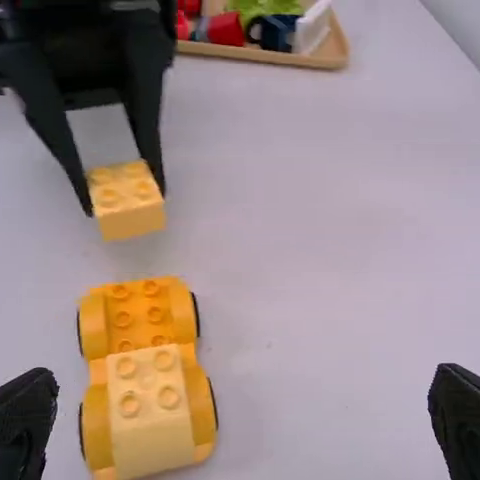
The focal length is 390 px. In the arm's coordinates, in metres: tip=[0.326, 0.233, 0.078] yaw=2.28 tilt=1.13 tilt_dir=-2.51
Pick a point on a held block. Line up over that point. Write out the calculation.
Held block: at (126, 202)
Going straight down, the gripper lands at: (209, 460)
Offset right in the image ≈ -0.049 m
Offset up in the image ≈ 0.096 m
Image right, in the arm's axes = (cos(yaw), sin(yaw)) = (cos(2.28), sin(2.28)) = (-0.651, 0.759)
Image up, in the arm's axes = (-sin(yaw), cos(yaw)) = (-0.759, -0.651)
Move = offset right * image right + offset up * image up = -0.049 * (-0.651, 0.759) + 0.096 * (-0.759, -0.651) = (-0.041, -0.100) m
New position = tip + move = (0.326, 0.233) + (-0.041, -0.100) = (0.285, 0.133) m
Length of the move = sqrt((-0.041)^2 + (-0.100)^2) = 0.108 m
Lined up to begin with (within 0.02 m)? 0.108 >= 0.02, so no
